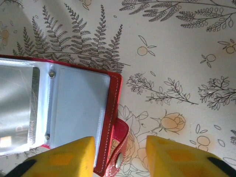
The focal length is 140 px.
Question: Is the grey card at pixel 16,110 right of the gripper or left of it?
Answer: left

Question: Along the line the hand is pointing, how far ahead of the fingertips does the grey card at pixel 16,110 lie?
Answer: approx. 42 millimeters

